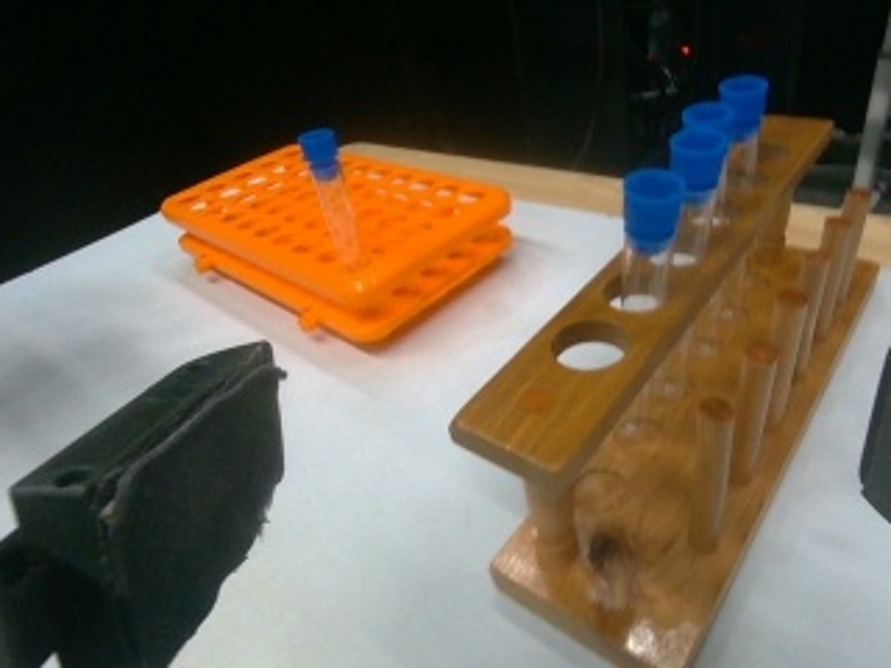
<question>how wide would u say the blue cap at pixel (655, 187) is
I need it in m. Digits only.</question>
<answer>0.014</answer>
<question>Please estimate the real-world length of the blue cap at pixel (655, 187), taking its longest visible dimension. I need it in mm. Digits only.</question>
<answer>22</answer>
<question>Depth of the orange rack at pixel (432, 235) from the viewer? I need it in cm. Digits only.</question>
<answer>33.1</answer>
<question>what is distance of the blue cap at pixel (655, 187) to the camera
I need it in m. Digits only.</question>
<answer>0.167</answer>
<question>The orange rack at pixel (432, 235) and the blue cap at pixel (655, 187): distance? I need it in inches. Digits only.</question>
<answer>7.3</answer>
